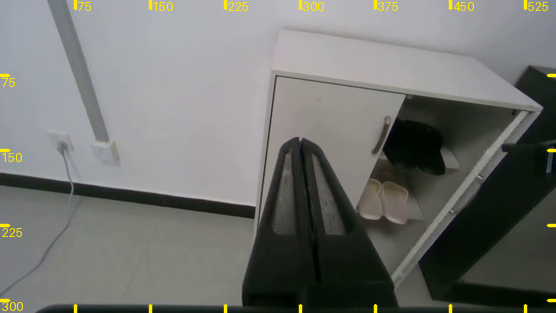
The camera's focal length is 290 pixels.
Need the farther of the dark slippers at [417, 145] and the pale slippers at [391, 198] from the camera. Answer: pale slippers
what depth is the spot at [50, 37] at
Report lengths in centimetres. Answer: 72.4
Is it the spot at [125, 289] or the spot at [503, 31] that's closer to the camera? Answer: spot at [503, 31]
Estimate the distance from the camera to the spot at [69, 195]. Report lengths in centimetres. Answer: 109.4
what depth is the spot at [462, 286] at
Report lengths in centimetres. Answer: 89.6
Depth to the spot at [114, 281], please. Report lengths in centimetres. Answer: 88.4
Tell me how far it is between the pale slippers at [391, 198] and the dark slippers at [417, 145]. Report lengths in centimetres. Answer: 20.3
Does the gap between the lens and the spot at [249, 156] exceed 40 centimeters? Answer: Yes
